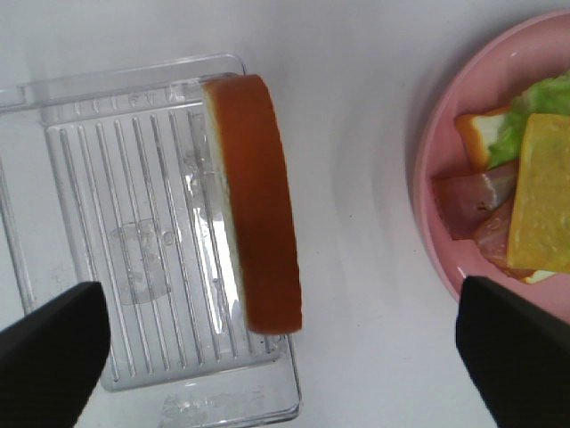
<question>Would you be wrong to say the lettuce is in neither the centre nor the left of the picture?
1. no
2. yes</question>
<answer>1</answer>
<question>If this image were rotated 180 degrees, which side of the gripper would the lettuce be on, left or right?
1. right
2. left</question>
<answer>2</answer>
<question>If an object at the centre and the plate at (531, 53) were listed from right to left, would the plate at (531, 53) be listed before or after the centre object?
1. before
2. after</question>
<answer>1</answer>
